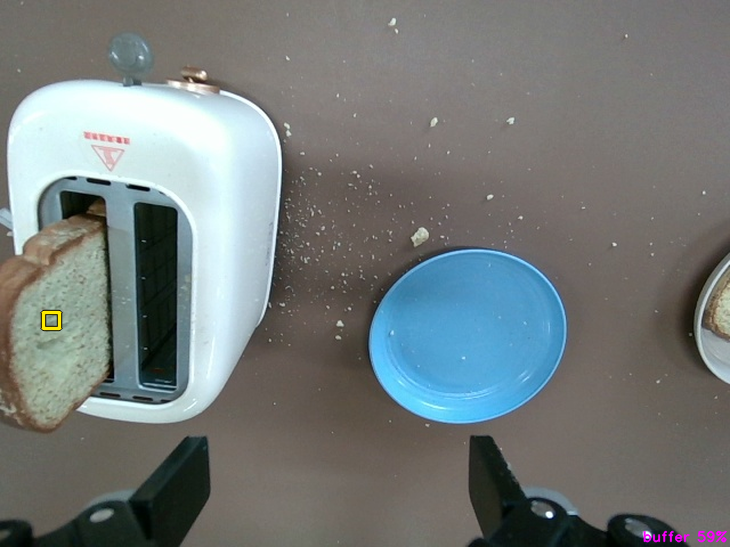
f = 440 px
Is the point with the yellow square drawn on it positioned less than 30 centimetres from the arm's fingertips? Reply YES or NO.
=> YES
